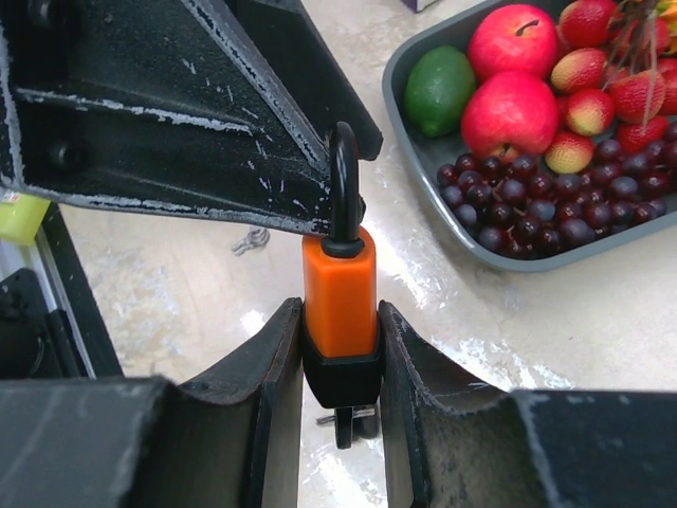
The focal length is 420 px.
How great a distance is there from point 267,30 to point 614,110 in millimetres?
305

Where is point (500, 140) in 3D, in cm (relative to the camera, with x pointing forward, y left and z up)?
(34.2, -12.7, 9.9)

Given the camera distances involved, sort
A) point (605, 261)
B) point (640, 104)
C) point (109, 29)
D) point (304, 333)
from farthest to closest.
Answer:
point (605, 261) > point (640, 104) > point (304, 333) > point (109, 29)

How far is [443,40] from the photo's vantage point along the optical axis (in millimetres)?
395

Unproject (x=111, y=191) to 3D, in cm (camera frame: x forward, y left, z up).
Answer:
(9.9, 5.6, 1.7)

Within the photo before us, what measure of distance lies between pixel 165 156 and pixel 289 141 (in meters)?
0.03

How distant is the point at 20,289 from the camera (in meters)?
0.46

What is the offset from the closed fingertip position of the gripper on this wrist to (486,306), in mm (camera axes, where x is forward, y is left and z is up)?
(211, -122, -22)

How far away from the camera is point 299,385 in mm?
77

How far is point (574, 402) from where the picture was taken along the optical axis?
0.03 metres

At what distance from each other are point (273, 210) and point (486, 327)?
29.2cm

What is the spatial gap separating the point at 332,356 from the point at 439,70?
0.34 metres

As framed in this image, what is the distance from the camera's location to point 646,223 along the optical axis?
0.29 metres

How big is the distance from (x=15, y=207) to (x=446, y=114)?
1.559ft

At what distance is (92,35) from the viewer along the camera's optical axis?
8.9 cm

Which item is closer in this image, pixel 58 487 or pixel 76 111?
pixel 58 487

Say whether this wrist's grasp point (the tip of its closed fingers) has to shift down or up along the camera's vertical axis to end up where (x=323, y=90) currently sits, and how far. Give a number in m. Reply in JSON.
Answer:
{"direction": "up", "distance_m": 0.086}

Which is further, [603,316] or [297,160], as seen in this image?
[603,316]

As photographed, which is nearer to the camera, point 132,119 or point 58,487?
point 58,487

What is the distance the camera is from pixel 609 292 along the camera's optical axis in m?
0.34

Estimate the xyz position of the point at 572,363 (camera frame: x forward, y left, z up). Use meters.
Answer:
(0.333, -0.182, -0.083)

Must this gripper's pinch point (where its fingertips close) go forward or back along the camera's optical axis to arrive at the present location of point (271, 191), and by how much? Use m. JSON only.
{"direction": "back", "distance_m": 0.044}

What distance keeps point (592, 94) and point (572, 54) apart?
0.04 metres

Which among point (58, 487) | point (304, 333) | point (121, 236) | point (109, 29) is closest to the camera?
point (58, 487)

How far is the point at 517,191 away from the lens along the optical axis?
326 mm

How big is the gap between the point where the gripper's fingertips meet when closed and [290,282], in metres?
0.26

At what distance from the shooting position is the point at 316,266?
0.10 metres
